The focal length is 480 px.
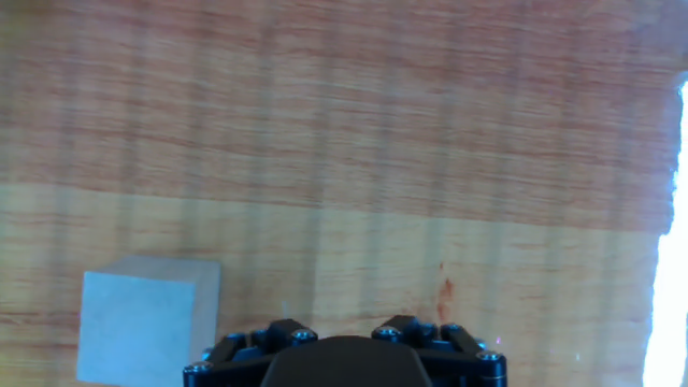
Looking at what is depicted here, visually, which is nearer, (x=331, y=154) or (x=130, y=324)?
(x=130, y=324)

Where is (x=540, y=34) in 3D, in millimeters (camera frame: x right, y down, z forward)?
(126, -109, 321)

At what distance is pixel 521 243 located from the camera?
0.326 metres

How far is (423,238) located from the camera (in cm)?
32.3

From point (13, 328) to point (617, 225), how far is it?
404 millimetres

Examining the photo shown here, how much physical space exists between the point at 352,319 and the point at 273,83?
0.164 m

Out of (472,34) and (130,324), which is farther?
(472,34)

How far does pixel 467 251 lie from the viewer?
325 millimetres

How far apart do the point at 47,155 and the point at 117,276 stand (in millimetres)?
114

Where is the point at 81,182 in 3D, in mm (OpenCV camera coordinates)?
(-171, -12, 312)

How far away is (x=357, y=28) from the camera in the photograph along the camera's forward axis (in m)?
0.316

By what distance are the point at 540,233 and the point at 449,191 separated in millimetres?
67

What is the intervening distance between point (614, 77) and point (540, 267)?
0.135 meters

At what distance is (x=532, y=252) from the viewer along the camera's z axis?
12.87 inches

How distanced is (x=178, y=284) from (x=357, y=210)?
0.121 m

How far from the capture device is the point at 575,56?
323 millimetres

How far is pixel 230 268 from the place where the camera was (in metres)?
0.319

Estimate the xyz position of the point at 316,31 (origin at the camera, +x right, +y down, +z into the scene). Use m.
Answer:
(-0.020, -0.109, 0.315)

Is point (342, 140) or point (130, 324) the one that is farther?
point (342, 140)

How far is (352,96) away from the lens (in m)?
0.318

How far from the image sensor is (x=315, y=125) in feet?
1.041
